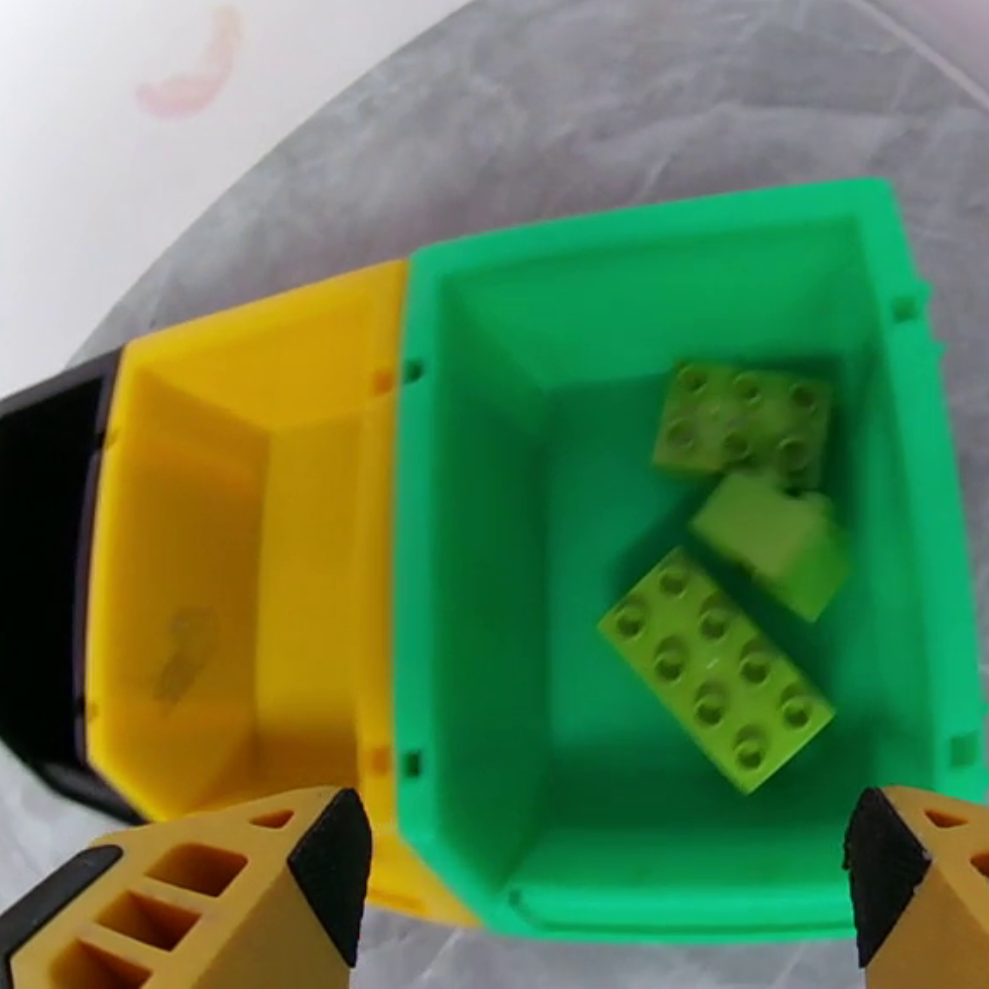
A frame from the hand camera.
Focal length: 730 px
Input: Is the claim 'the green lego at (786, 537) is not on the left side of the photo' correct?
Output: yes
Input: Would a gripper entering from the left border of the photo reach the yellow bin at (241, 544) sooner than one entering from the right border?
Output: yes
